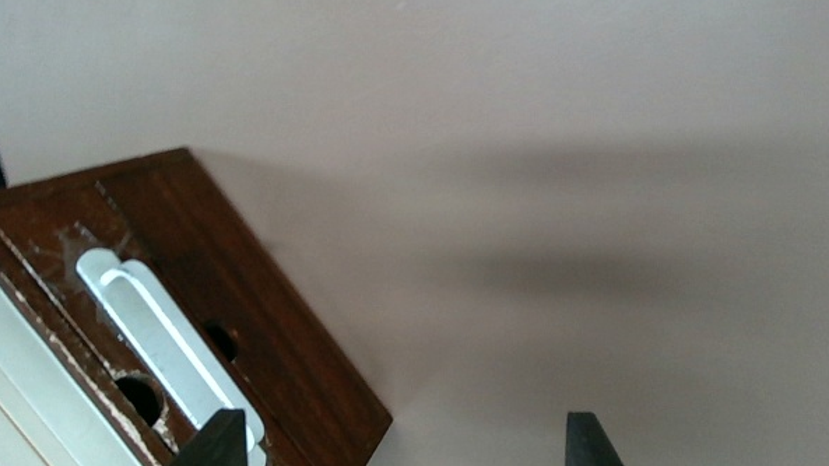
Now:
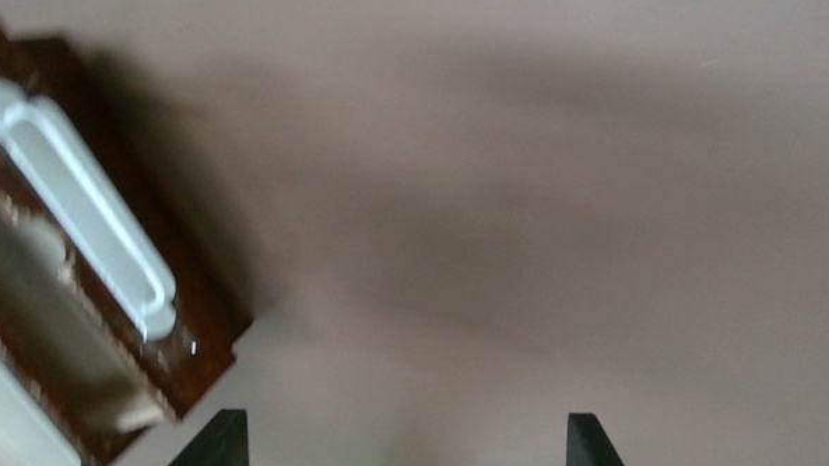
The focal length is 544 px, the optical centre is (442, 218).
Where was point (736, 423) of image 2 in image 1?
out of view
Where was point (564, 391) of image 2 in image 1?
[782, 446]
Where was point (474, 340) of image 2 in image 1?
[657, 399]
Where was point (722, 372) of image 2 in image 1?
out of view
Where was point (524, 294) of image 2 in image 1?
[711, 332]
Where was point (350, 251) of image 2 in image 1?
[497, 319]
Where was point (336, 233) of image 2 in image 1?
[479, 301]
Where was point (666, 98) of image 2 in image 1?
out of view
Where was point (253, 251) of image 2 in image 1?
[390, 339]
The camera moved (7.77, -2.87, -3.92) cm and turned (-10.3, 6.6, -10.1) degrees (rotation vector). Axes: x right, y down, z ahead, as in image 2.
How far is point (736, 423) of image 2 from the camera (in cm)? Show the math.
Match in image 1: out of view, so can't triangulate
Depth by eye ≈ 52.3 cm
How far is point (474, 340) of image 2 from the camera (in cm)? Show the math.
Match in image 1: (657, 399)
Lens distortion: small
Without the rotation = (657, 399) rotated by (10.3, -6.6, 10.1) degrees = (556, 318)
Parallax in x = 556 - 474 = 82 px
Pixels from centre = 556 - 442 = 114 px
Depth = (focal length × move right - pixels from centre × move ahead) / parallax = (544 × 7.77 - 114 × (-3.92)) / 82 = (4226.88 - (-446.88)) / 82 = 4673.76 / 82 = 57.0 cm
